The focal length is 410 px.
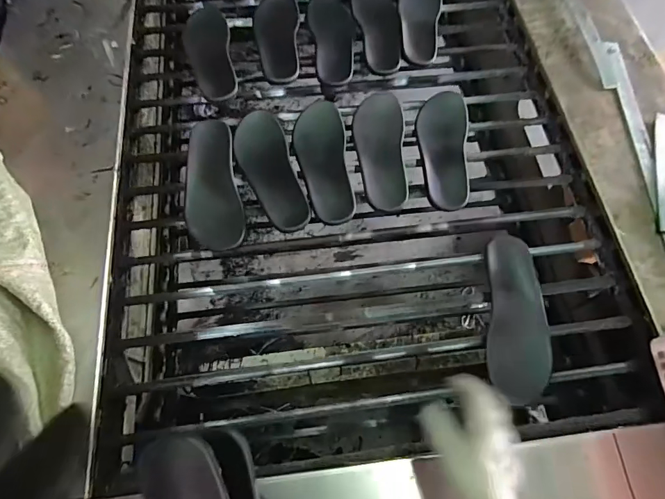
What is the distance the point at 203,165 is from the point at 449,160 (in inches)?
16.55

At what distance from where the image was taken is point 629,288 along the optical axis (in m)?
0.63

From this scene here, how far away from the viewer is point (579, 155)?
0.71m

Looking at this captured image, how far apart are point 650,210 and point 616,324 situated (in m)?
0.20

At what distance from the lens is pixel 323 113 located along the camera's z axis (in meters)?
0.74

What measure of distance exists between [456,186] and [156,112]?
30.90 inches

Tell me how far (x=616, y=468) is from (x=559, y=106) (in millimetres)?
603

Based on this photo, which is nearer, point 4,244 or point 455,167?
point 4,244

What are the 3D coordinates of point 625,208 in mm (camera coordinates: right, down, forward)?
(475, -66, 661)

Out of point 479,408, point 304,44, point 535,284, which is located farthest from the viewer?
point 304,44

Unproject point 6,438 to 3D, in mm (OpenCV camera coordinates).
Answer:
(-330, 192, 411)

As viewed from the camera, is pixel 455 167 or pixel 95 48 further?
pixel 95 48

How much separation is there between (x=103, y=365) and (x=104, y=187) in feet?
0.91

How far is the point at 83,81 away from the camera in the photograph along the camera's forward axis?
0.75m

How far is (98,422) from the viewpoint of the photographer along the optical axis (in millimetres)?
535

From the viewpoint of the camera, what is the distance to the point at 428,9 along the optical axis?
2.785ft

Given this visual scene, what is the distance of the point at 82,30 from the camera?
2.637 feet

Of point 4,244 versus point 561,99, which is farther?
point 561,99

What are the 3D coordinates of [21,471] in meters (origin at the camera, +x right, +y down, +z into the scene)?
(-0.309, 0.221, 0.402)

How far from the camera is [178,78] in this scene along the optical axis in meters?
1.16

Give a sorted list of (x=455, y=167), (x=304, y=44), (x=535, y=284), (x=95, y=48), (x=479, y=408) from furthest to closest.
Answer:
1. (x=304, y=44)
2. (x=95, y=48)
3. (x=455, y=167)
4. (x=535, y=284)
5. (x=479, y=408)

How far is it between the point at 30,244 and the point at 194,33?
522 millimetres

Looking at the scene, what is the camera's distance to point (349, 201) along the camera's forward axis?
672 millimetres
